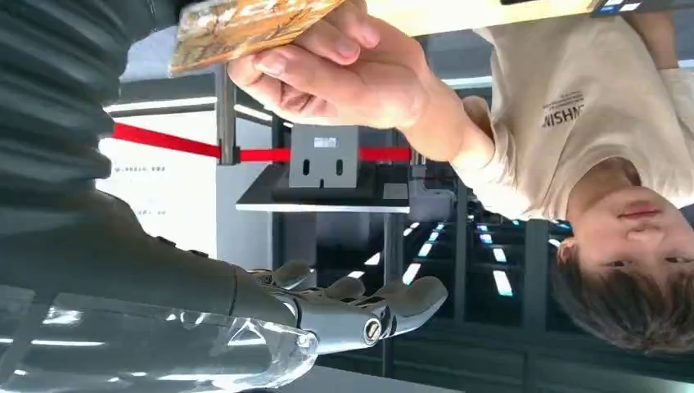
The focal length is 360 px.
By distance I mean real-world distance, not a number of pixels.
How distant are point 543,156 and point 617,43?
8.82 inches

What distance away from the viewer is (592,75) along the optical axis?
0.625 metres

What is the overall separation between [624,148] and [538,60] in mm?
218

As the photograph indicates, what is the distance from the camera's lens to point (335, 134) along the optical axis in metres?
1.113

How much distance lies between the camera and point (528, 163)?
0.665 meters

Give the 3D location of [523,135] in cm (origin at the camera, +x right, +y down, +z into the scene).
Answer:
(33.3, -12.1, 66.8)

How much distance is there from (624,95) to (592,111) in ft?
0.183

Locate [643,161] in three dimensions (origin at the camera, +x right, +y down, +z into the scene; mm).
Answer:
(518, -65, 613)

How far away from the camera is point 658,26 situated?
63.8cm

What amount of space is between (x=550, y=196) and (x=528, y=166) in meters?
0.068

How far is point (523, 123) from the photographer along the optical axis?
2.190ft

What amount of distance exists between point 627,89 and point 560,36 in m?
0.148

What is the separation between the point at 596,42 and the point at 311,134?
2.460ft

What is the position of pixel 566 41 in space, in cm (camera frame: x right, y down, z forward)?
(39.4, -28.4, 63.1)

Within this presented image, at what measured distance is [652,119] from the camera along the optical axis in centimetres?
61.1

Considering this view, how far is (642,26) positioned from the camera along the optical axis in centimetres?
63.6

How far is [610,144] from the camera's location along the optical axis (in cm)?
61.9

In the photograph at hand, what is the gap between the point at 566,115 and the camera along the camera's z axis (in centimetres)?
64.2
